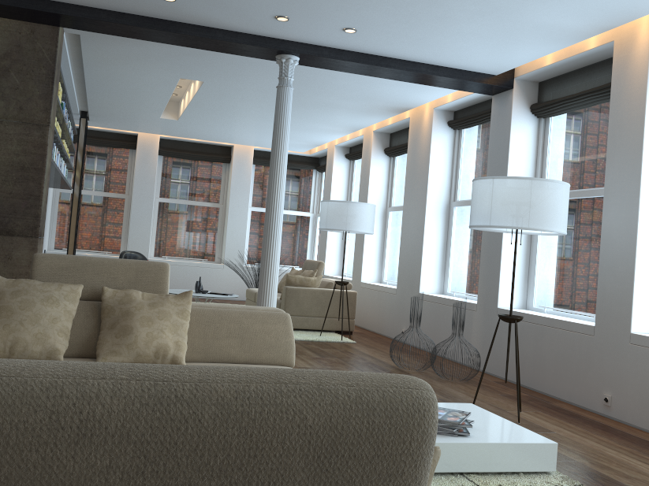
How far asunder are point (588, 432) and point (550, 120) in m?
3.38

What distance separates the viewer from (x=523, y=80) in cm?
712

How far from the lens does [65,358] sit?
12.4 feet

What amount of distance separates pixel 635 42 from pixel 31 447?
5.78 metres

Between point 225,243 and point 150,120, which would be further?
point 225,243

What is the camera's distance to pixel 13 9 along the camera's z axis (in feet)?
18.8

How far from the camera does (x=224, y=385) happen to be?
782 millimetres

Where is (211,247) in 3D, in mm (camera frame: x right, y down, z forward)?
(-2221, 92, 13712)

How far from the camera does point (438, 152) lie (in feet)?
28.9

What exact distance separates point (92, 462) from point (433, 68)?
21.4 ft

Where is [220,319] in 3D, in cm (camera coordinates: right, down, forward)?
(-62, 46, 419)

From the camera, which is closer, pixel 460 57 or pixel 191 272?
pixel 460 57

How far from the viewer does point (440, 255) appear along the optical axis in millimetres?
8849

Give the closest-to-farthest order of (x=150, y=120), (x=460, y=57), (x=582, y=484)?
(x=582, y=484) → (x=460, y=57) → (x=150, y=120)

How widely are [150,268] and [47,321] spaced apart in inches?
27.2

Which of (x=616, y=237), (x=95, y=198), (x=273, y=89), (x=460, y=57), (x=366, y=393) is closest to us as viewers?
(x=366, y=393)

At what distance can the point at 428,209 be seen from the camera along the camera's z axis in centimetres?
879

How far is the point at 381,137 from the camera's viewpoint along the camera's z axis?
425 inches

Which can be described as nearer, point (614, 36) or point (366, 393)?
point (366, 393)

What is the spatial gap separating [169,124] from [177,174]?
2.10 meters

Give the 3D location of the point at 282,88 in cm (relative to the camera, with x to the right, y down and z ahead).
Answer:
(-39, -145, 650)

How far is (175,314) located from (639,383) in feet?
11.3

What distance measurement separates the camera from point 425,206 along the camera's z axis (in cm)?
879
